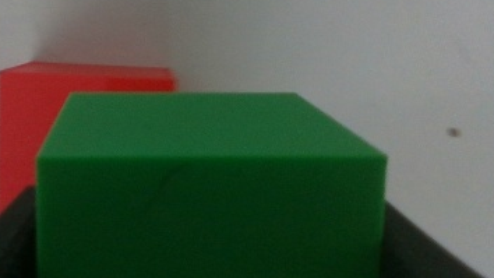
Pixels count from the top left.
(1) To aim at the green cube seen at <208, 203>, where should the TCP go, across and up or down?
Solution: Right: 0.001 m / up: 0.019 m.
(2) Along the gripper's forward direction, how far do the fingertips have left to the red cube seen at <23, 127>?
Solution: 0.076 m.
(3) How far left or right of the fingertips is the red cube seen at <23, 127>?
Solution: Left: 0.049 m.
